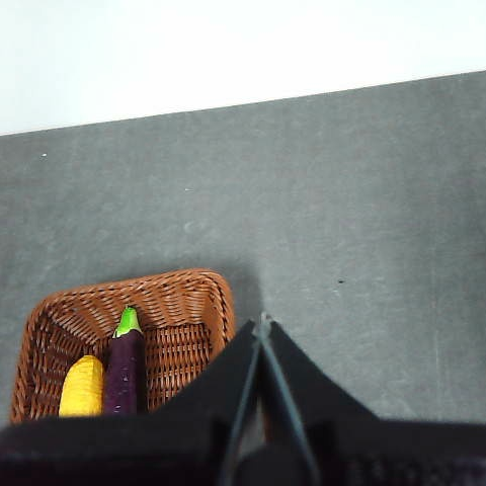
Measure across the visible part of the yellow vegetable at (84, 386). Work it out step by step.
Actual span ≈ 3.5 cm
Edge pixels: (63, 385), (102, 387)
Span in pixels = √((102 − 63)² + (387 − 385)²) = 39 px
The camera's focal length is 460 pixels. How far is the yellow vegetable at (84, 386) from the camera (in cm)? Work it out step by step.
Depth = focal length × actual span / span in pixels = 460 × 3.5 / 39 = 41.3 cm
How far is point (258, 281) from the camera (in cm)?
48.7
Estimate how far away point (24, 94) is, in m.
0.593
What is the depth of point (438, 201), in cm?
51.1
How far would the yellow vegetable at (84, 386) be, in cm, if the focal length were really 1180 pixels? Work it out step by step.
Depth = focal length × actual span / span in pixels = 1180 × 3.5 / 39 = 105.9 cm
